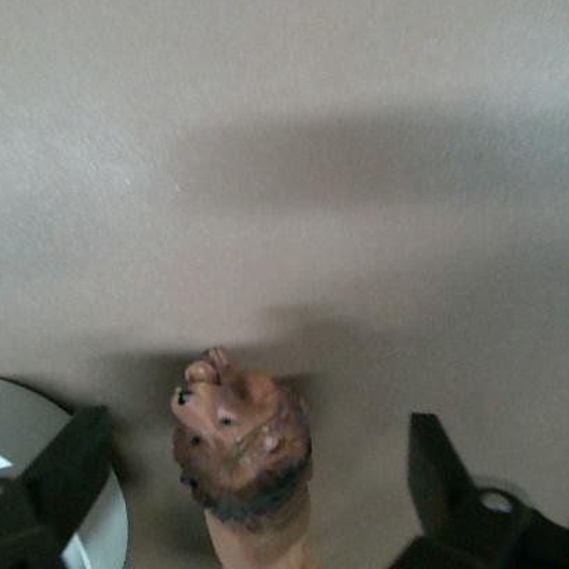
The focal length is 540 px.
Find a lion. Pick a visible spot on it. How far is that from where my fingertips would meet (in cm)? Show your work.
Where the fingertips would meet: at (259, 445), depth: about 16.4 cm
Lion: at (240, 448), depth: about 12.0 cm
Ahead = object depth - fingertip depth = 12.0 - 16.4 = -4.4 cm
Right of the fingertips: about -0.1 cm
Down from the fingertips: about -1.6 cm
Total distance = sqrt(ahead^2 + right^2 + down^2) = sqrt((-4.4)^2 + (-0.1)^2 + (-1.6)^2) = 4.7 cm
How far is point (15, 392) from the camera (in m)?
0.180
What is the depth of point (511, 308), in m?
0.191
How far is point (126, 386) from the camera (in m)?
0.187
